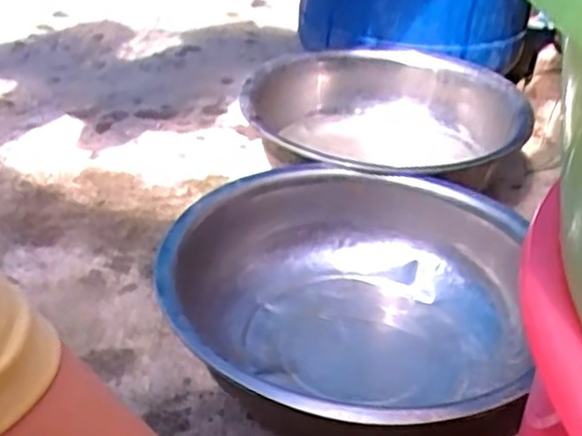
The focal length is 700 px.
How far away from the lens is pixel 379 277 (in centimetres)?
78.2

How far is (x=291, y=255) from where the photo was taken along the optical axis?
78.6 centimetres

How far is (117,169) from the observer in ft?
3.531

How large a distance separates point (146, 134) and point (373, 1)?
1.366 ft

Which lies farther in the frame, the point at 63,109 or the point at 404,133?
the point at 63,109

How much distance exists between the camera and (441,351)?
28.11 inches

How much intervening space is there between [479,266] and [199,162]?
0.516 meters

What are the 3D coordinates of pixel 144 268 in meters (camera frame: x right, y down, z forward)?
(-0.174, 0.060, 0.829)

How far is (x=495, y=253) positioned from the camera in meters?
0.713

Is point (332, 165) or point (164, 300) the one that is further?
point (332, 165)

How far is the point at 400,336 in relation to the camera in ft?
2.462

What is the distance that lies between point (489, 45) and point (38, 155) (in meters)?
0.705

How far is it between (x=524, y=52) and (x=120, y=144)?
0.666 meters

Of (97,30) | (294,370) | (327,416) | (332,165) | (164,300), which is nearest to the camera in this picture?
(327,416)

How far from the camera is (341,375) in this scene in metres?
0.701

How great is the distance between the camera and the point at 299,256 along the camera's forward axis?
2.589ft

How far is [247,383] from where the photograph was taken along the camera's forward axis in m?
0.513

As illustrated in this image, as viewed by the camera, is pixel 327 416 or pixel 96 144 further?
pixel 96 144

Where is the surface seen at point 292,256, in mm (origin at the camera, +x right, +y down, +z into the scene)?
(2, 43, 786)

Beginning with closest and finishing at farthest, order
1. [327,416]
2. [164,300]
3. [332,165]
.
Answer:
[327,416], [164,300], [332,165]

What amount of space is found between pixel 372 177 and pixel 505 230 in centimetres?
16.3

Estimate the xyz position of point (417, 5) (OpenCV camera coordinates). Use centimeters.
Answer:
(18.2, -30.3, 102.8)

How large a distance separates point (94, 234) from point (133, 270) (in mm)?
97
